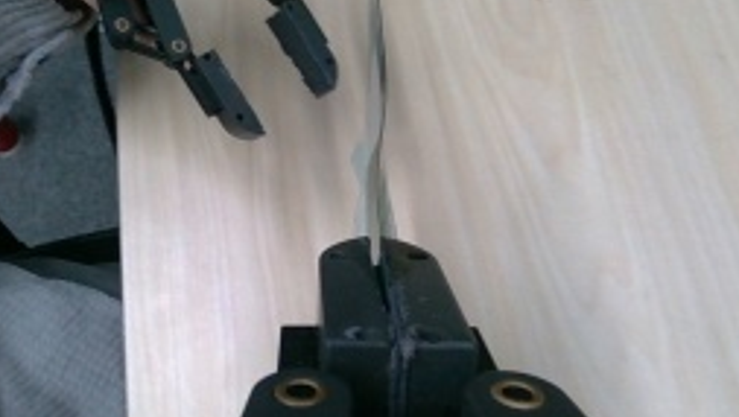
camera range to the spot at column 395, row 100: 37.2 cm
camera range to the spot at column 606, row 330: 31.3 cm
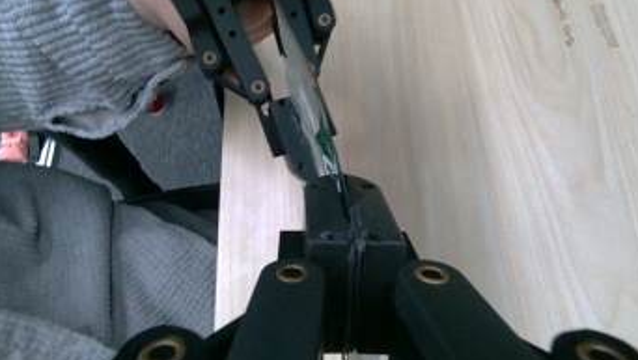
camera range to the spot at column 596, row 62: 28.5 cm
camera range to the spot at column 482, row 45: 30.5 cm
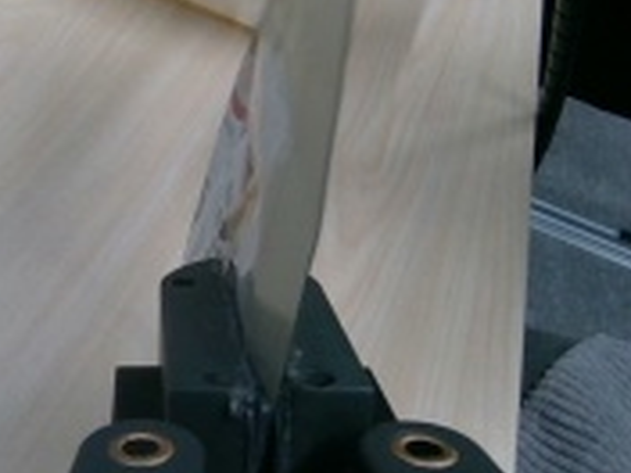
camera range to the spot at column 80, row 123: 30.1 cm
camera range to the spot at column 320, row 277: 28.3 cm
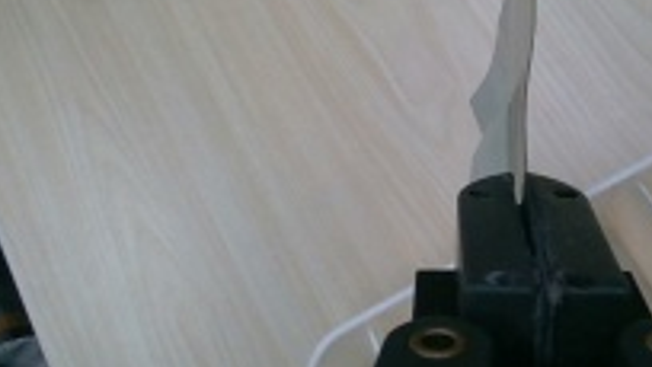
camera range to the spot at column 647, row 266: 31.9 cm
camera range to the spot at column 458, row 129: 37.2 cm
